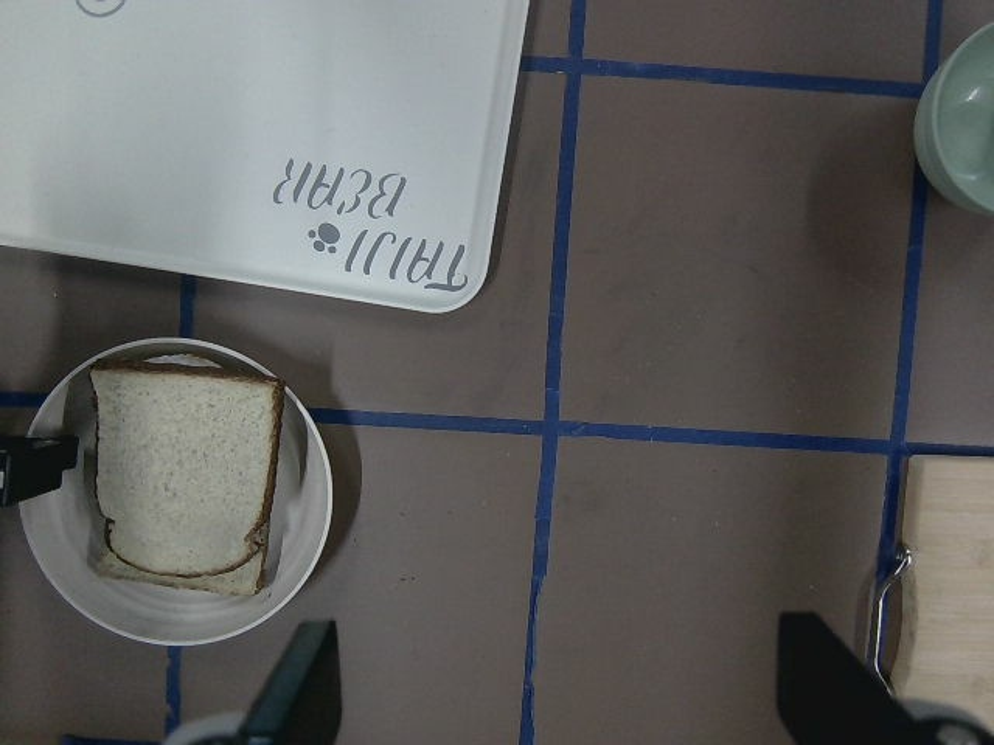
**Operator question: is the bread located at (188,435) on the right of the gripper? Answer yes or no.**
no

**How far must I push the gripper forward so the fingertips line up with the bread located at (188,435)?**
approx. 27.6 centimeters

